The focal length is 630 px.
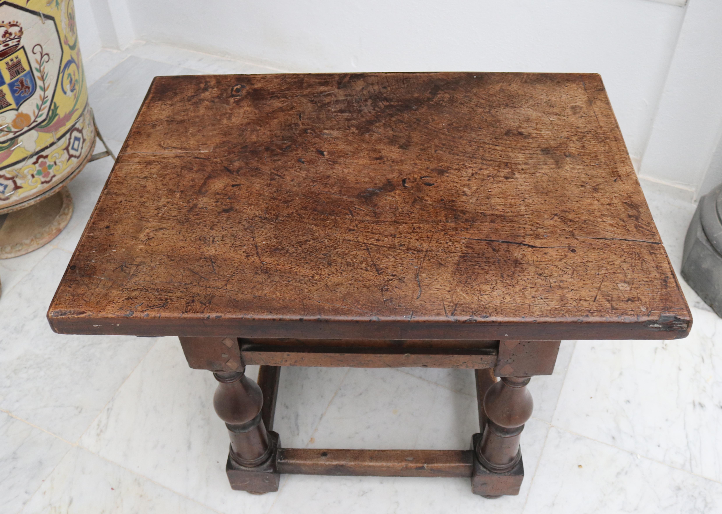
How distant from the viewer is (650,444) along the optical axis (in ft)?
5.04

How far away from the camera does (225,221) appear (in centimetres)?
114

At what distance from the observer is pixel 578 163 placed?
1.23 metres

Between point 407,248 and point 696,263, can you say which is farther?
point 696,263

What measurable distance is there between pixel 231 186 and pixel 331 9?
1558 mm

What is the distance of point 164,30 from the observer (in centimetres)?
295

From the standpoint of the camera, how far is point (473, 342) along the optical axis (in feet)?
3.82

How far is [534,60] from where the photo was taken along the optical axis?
228cm

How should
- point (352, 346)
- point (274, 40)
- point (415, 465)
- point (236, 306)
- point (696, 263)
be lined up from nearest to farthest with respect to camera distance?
point (236, 306)
point (352, 346)
point (415, 465)
point (696, 263)
point (274, 40)

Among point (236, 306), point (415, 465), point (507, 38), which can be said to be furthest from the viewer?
point (507, 38)

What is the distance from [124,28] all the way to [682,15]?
7.68ft

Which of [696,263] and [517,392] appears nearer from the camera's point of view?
[517,392]

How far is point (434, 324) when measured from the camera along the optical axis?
1.00 m

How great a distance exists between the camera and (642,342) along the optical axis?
175cm

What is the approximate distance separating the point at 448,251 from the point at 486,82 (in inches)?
22.1

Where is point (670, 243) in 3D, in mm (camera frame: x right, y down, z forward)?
(981, -42, 1992)

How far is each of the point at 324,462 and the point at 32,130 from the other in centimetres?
115

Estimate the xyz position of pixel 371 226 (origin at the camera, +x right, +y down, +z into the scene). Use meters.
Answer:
(0.02, -0.05, 1.12)

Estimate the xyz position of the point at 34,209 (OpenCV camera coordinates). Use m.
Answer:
(-1.09, -0.16, 2.10)

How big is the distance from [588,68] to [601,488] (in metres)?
1.43

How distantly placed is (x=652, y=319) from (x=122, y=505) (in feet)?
3.95

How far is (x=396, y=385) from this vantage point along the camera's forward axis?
1.67 metres

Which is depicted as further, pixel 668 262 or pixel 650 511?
pixel 650 511
